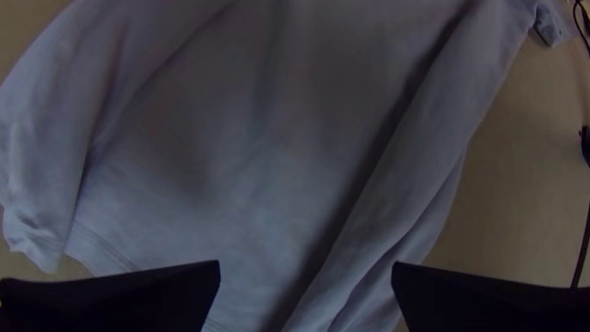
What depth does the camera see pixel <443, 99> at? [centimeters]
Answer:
I'd estimate 18.7 centimeters.
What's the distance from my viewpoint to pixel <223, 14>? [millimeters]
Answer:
Approximately 172 millimeters.
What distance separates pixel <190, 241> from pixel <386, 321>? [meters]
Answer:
0.123 meters or so.
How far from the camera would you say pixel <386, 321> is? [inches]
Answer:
Looks like 6.1 inches.
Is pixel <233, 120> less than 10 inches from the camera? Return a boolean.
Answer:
true
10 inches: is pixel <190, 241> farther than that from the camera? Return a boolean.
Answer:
false
